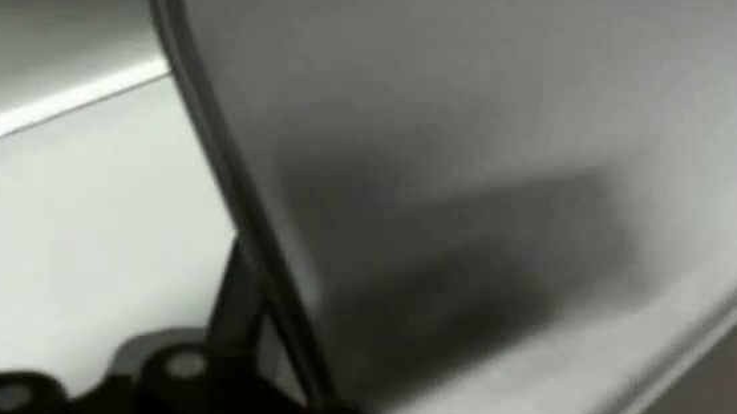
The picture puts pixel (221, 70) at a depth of 0.12 m.
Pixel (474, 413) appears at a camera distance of 0.14 m.
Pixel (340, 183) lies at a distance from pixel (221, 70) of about 0.02 m.
